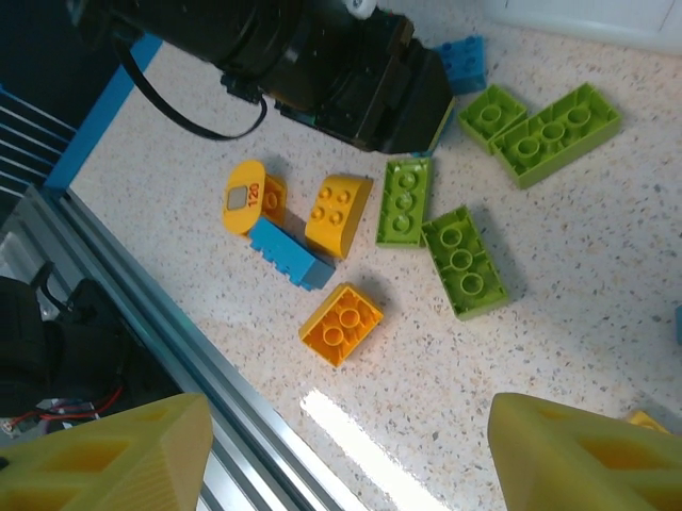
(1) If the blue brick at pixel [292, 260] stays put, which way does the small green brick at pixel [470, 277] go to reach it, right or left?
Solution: left
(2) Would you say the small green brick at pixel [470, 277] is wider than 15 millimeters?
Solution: yes
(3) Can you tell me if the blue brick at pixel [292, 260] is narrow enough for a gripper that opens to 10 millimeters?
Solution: no
